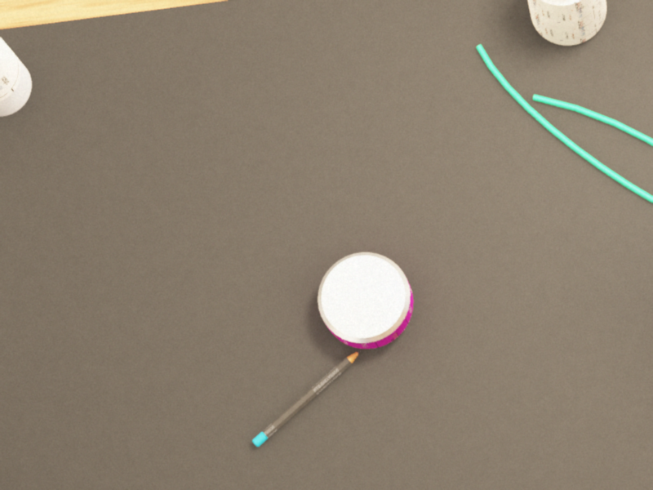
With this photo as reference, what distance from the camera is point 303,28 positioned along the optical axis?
2359 mm

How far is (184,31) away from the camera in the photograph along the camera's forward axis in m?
2.38

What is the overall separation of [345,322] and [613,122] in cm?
31.2

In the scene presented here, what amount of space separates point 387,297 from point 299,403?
5.00 inches

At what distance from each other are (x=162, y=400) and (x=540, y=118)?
0.44m

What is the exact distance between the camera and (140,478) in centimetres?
227.2

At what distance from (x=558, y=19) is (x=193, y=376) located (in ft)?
1.55

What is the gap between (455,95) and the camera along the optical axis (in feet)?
7.61

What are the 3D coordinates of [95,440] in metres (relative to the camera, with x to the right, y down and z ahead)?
(-0.215, 0.181, 2.288)

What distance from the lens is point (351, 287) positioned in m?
2.25

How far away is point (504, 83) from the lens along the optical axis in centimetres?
231.0

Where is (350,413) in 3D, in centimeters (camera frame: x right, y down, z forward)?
(2.2, 15.4, 225.9)

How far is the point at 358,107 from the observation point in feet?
7.65

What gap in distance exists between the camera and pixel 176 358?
7.532 feet
